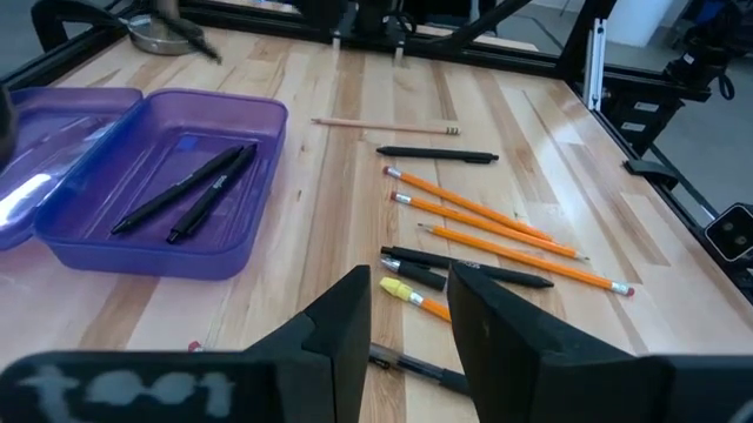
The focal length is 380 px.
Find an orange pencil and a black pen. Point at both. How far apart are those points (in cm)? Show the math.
Orange pencil: pixel (584, 276), depth: about 32.4 cm
Black pen: pixel (173, 193), depth: about 31.7 cm
Difference across the image: about 35.4 cm
Depth difference = 32.4 - 31.7 = 0.7 cm
Total distance = sqrt(difference across the image^2 + depth difference^2) = sqrt(35.4^2 + 0.7^2) = 35.4 cm
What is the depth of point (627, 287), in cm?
32.3
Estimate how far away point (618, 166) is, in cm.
48.6
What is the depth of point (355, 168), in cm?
39.7
